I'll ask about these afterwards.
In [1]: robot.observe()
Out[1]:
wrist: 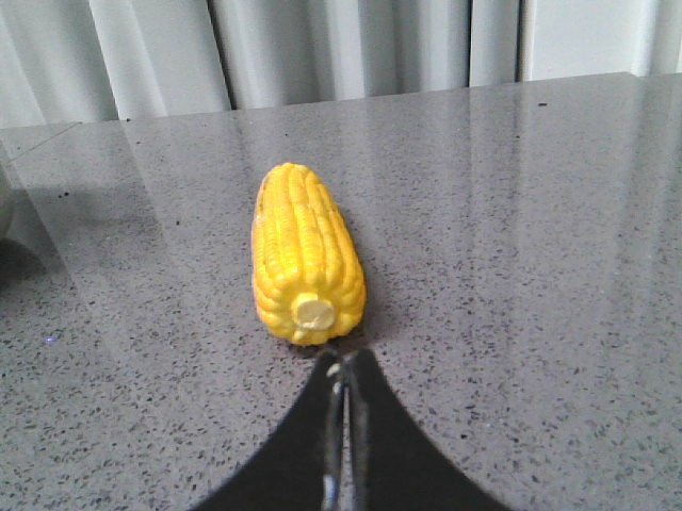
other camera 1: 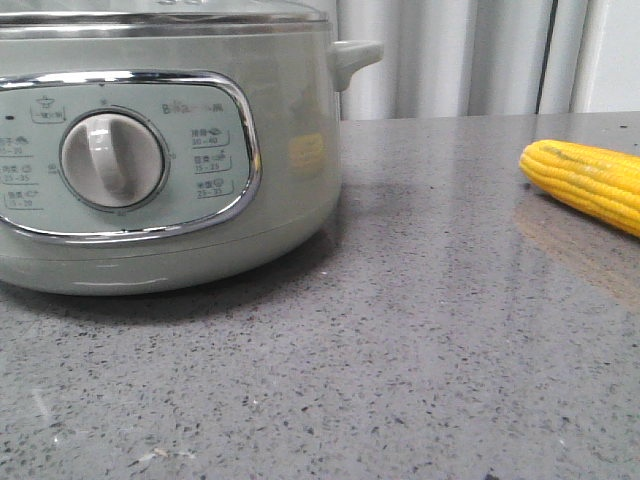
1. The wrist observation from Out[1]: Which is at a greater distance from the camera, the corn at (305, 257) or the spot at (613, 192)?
The spot at (613, 192), by depth.
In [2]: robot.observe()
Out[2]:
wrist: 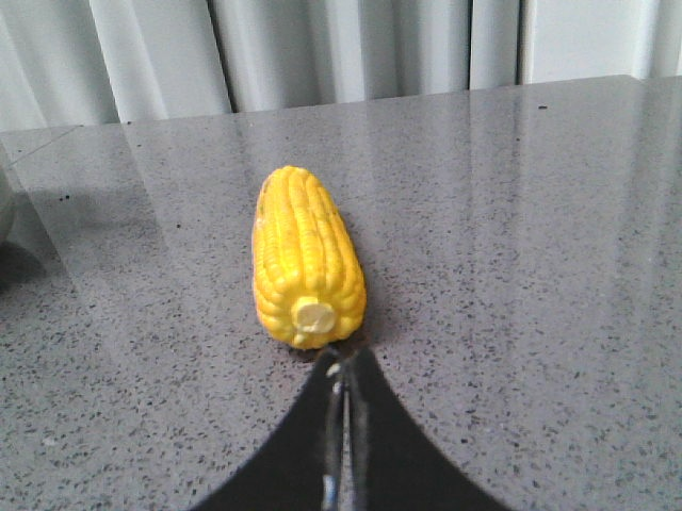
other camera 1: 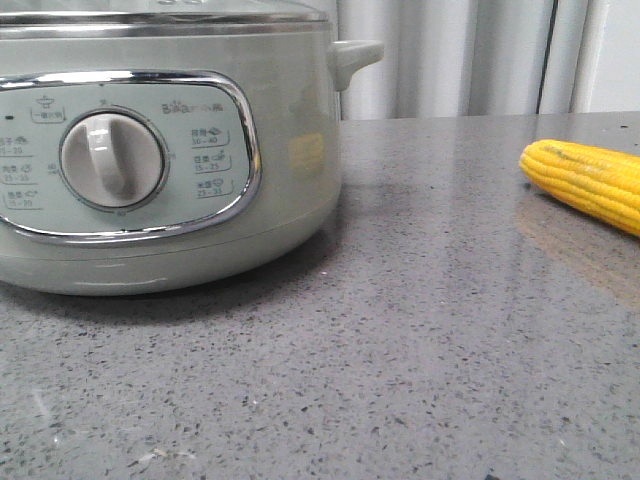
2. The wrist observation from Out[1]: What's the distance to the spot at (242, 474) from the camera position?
2.8 inches or so.
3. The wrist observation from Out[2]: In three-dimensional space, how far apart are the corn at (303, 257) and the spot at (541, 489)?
Roughly 4.8 inches in a straight line.
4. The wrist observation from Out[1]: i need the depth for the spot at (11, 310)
That's 11.8 inches.
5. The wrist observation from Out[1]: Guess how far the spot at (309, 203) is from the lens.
Depth: 10.6 inches.
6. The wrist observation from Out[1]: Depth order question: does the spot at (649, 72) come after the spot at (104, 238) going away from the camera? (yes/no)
Yes.
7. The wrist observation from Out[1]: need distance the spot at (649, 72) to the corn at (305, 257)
Best guess: 22.1 inches.
